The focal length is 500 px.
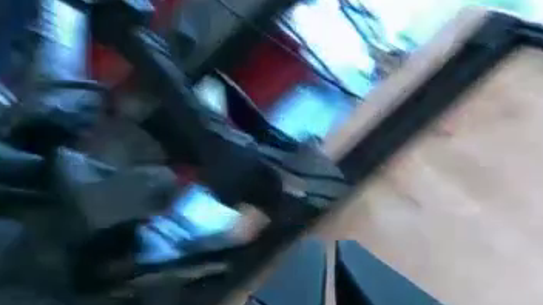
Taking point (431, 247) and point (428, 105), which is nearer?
point (431, 247)

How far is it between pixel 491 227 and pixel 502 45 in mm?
287

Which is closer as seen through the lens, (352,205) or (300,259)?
(300,259)

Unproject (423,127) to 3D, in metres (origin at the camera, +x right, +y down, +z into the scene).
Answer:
(0.196, -0.032, 0.640)

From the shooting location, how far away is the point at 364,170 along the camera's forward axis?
0.665 metres

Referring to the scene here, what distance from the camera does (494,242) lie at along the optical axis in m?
0.443

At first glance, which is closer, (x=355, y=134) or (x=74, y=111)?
(x=74, y=111)

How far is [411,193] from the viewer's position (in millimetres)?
567

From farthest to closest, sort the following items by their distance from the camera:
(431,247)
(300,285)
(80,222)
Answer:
(431,247) → (80,222) → (300,285)

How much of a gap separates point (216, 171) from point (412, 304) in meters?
0.525

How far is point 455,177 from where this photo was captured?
1.760 ft

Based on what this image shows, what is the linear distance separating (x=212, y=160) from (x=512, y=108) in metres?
0.345

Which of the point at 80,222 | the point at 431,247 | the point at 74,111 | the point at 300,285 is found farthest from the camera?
the point at 431,247

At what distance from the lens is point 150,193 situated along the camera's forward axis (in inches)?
12.82

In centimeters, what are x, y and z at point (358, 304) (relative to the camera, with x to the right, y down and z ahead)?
(1.4, 2.5, 8.0)

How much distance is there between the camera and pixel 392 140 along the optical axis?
66.6 centimetres

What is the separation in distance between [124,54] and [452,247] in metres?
0.416

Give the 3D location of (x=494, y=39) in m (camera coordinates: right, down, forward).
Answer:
(0.288, -0.146, 0.642)

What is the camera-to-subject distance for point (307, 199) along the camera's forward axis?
2.171 feet

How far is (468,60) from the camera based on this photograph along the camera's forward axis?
64.8 cm

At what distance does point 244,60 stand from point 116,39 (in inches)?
11.58

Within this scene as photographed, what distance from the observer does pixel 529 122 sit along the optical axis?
52.0cm
